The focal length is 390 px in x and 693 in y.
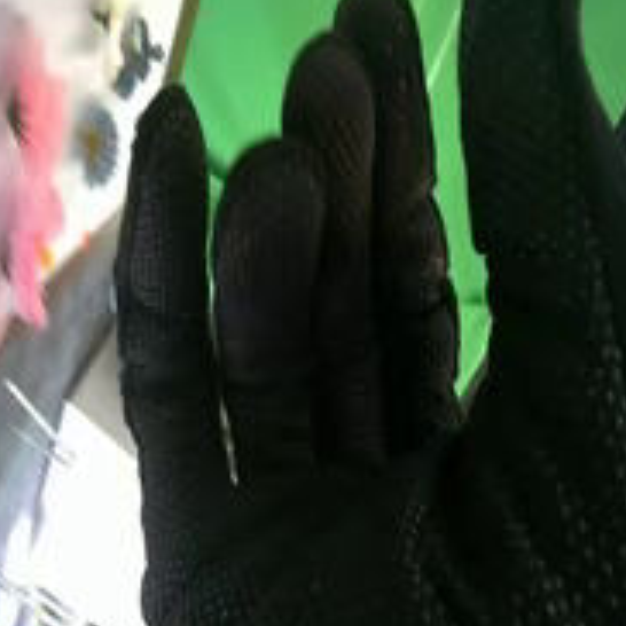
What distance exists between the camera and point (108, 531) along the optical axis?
88.20 inches

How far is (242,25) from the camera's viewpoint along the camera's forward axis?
1142 mm

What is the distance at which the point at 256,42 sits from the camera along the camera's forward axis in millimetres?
1160

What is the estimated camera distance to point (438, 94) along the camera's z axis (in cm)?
118.9
